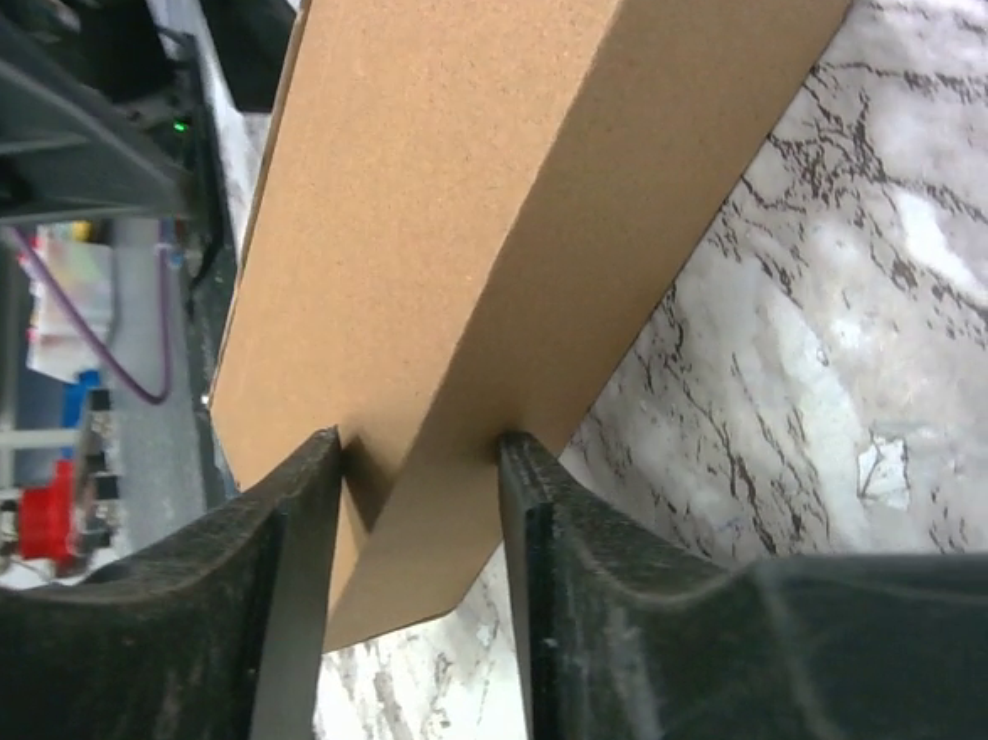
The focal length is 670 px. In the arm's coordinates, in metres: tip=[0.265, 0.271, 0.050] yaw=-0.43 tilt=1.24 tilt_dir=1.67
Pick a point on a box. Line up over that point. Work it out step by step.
Box: at (514, 135)
Going straight down, the gripper lands at: (422, 442)
Gap right in the image ≈ 0.050 m
Gap up in the image ≈ 0.050 m
Image right, in the arm's axes = (cos(yaw), sin(yaw)) = (cos(-0.43), sin(-0.43)) = (0.909, -0.417)
Image up, in the arm's axes = (-sin(yaw), cos(yaw)) = (0.417, 0.909)
Move = gap right × image right + gap up × image up = 0.050 × (0.909, -0.417) + 0.050 × (0.417, 0.909) = (0.066, 0.025) m
New position = tip + move = (0.265, 0.271) + (0.066, 0.025) = (0.331, 0.296) m
Distance to move = √(0.066² + 0.025²) = 0.071 m
Already lined up (within 0.02 m)? 0.071 ≥ 0.02, so no
